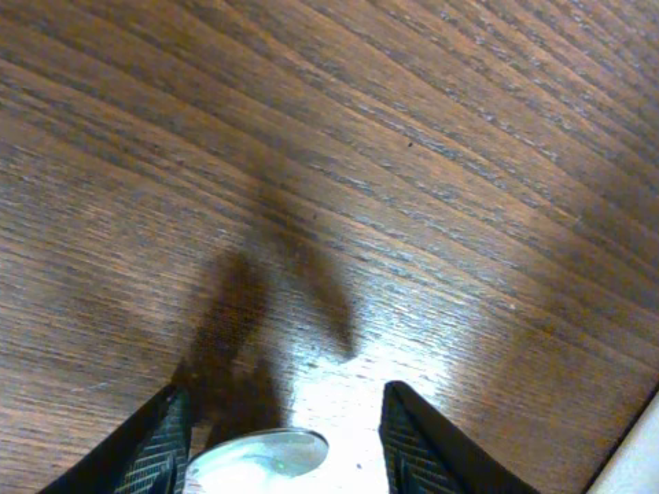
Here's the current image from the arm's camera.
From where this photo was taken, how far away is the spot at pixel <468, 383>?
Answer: approx. 11.9 cm
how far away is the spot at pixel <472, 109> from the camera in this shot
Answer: approx. 9.3 cm
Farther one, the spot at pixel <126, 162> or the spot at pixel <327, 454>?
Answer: the spot at pixel <327, 454>
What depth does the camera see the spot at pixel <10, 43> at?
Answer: approx. 6.5 cm
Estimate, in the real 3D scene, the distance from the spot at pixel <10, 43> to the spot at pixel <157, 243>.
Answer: approx. 4.0 cm
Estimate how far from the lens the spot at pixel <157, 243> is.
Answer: approx. 8.2 cm
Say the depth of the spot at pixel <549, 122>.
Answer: approx. 10.0 cm
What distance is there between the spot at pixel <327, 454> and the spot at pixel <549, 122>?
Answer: approx. 9.3 cm
